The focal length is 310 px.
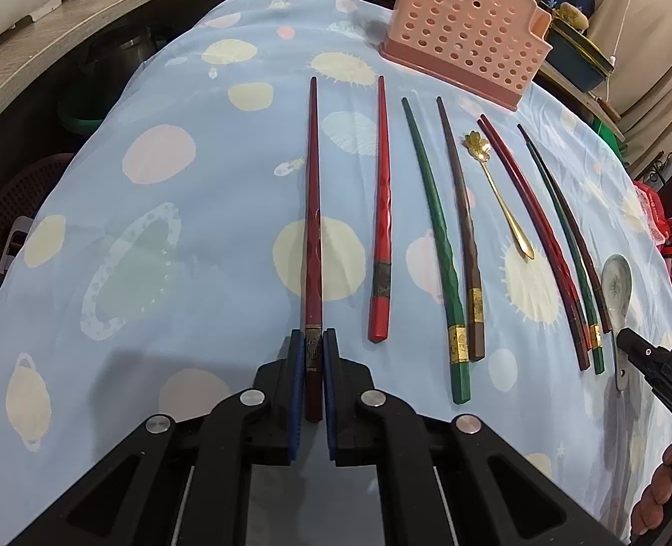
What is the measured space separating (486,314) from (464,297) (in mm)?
17

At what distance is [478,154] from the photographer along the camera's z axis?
223 mm

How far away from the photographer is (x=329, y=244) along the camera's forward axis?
15.4 cm

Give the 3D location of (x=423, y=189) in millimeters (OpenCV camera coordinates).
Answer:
(57, -53, 189)

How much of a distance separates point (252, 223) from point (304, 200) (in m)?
0.032

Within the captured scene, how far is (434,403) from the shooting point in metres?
0.132

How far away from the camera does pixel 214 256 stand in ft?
0.440

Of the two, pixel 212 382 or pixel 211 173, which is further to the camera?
pixel 211 173

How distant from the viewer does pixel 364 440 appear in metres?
0.064

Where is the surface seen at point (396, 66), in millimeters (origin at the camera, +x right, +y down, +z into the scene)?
(68, -214, 267)

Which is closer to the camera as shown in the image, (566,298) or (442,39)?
(566,298)

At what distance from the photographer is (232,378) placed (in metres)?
0.114

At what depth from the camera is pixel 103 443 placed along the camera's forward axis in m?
0.084

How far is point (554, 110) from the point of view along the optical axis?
32.9 cm

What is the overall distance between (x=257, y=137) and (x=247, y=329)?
0.119m

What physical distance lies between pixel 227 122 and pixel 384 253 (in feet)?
0.423

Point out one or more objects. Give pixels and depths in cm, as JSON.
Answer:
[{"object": "desk", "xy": [161, 192], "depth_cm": 14.0}, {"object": "bright red chopstick", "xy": [382, 212], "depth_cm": 16.9}, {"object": "small gold spoon", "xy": [500, 192], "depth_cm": 21.3}, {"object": "pink perforated holder", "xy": [460, 28], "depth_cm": 22.6}, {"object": "dark red chopstick", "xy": [313, 212], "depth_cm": 15.7}]

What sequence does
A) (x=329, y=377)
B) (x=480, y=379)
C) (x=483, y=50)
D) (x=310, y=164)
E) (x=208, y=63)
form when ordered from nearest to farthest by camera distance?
(x=329, y=377), (x=480, y=379), (x=310, y=164), (x=208, y=63), (x=483, y=50)
